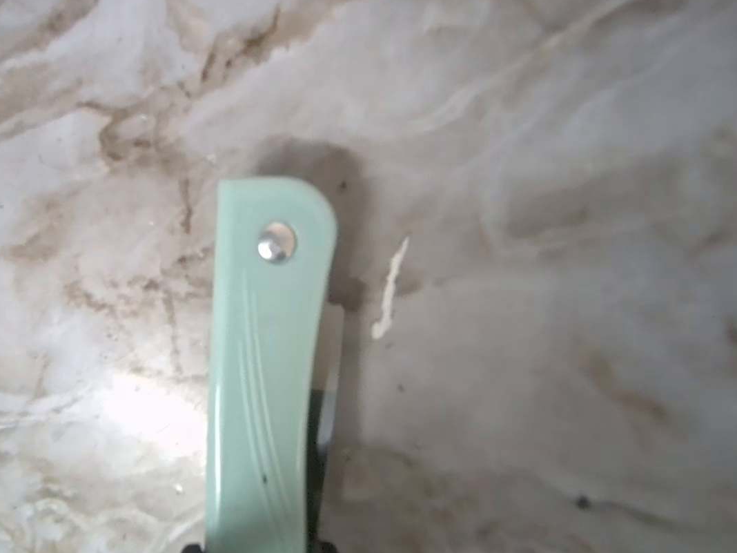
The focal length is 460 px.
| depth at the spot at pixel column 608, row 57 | 3.3 in. |
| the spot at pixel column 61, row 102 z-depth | 3.8 in. |
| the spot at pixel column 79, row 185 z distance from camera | 3.8 in. |
